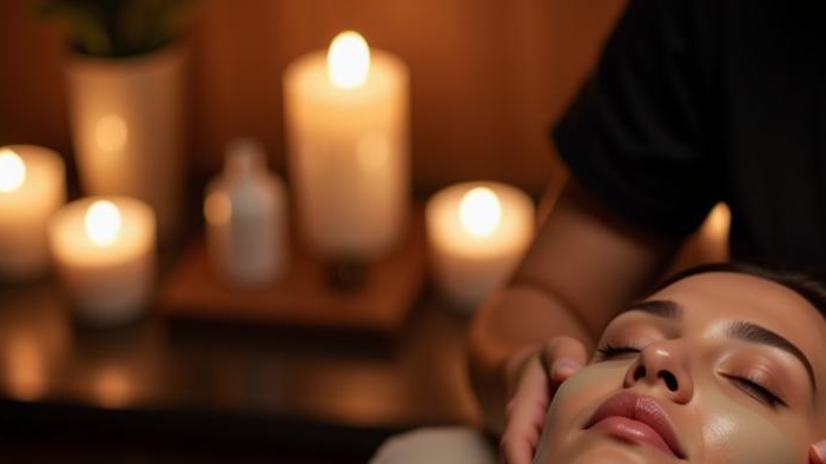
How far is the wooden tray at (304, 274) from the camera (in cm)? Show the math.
Opposite edges: (160, 307), (427, 269)
Physical size ≈ 33.7 cm
Size in pixels = √((427 − 160)² + (307 − 269)²) = 270 px
Focal length ≈ 1780 px
Depth = focal length × physical size / size in pixels = 1780 × 33.7 / 270 = 222.2 cm
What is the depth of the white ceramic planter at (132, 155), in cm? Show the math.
Opposite edges: (160, 50), (160, 239)
Physical size ≈ 24.3 cm
Size in pixels = 239 − 50 = 189 px
Depth = focal length × physical size / size in pixels = 1780 × 24.3 / 189 = 228.9 cm
